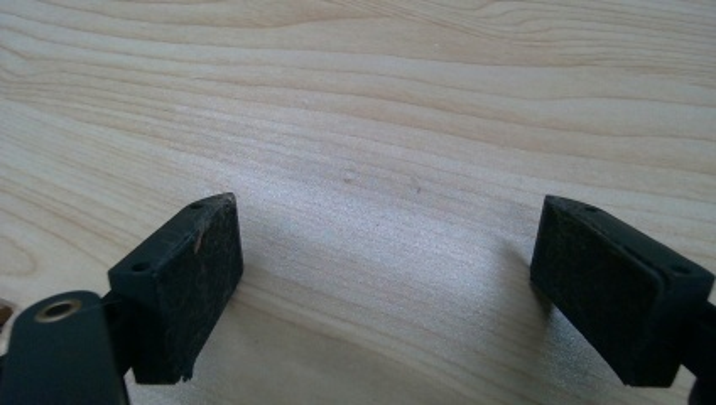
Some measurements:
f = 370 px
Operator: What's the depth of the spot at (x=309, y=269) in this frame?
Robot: The spot at (x=309, y=269) appears at a camera distance of 11.0 cm.
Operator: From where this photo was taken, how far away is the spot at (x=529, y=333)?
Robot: By my estimate, the spot at (x=529, y=333) is 10.2 cm from the camera.
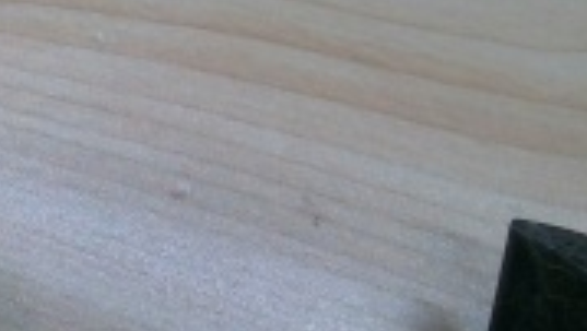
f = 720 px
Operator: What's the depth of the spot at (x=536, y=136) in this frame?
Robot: The spot at (x=536, y=136) appears at a camera distance of 14.0 cm.
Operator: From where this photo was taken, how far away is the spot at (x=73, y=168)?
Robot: By my estimate, the spot at (x=73, y=168) is 11.9 cm from the camera.
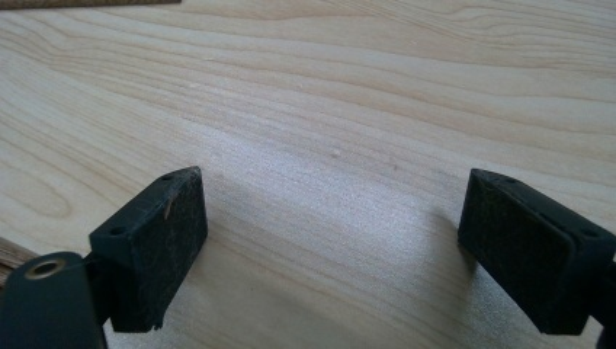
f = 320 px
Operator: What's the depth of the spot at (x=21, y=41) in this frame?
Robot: The spot at (x=21, y=41) appears at a camera distance of 15.0 cm.
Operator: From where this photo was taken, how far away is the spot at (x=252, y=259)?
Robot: By my estimate, the spot at (x=252, y=259) is 10.6 cm from the camera.
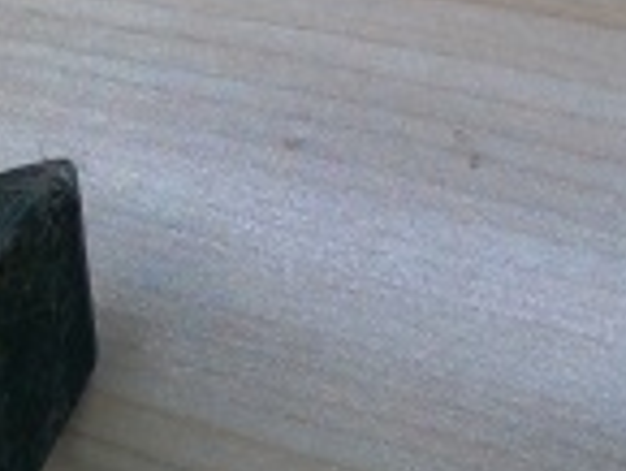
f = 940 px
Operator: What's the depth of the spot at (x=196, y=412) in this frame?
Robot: The spot at (x=196, y=412) appears at a camera distance of 11.0 cm.
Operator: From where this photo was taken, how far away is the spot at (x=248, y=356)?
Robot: By my estimate, the spot at (x=248, y=356) is 11.2 cm from the camera.
